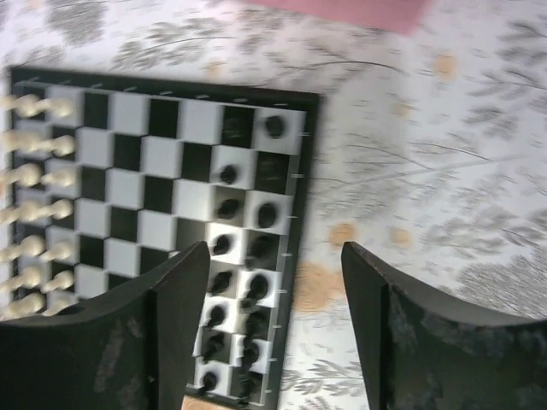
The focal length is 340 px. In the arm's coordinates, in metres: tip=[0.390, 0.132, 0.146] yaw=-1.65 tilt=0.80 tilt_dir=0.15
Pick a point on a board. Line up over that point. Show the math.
Board: at (177, 164)
Where the gripper would land: (311, 216)
Error right in the image ≈ -0.108 m
Error up in the image ≈ 0.045 m
Image right, in the arm's axes = (cos(yaw), sin(yaw)) = (cos(-1.65), sin(-1.65)) = (-0.079, -0.997)
Image up, in the arm's axes = (-sin(yaw), cos(yaw)) = (0.997, -0.079)
Move = error right × image right + error up × image up = -0.108 × (-0.079, -0.997) + 0.045 × (0.997, -0.079) = (0.053, 0.104) m
Goal = tip + move = (0.390, 0.132) + (0.053, 0.104) = (0.443, 0.236) m
Length of the move = √(0.053² + 0.104²) = 0.117 m
Lined up to begin with (within 0.02 m)? 0.117 ≥ 0.02, so no
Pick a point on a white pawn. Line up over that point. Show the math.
White pawn: at (63, 279)
Where the gripper would land: (311, 216)
Error right in the image ≈ -0.229 m
Error up in the image ≈ -0.060 m
Image right, in the arm's axes = (cos(yaw), sin(yaw)) = (cos(-1.65), sin(-1.65)) = (-0.079, -0.997)
Image up, in the arm's axes = (-sin(yaw), cos(yaw)) = (0.997, -0.079)
Move = error right × image right + error up × image up = -0.229 × (-0.079, -0.997) + (-0.060) × (0.997, -0.079) = (-0.042, 0.233) m
Goal = tip + move = (0.390, 0.132) + (-0.042, 0.233) = (0.348, 0.365) m
Length of the move = √((-0.042)² + 0.233²) = 0.237 m
Lined up to begin with (within 0.02 m)? 0.237 ≥ 0.02, so no
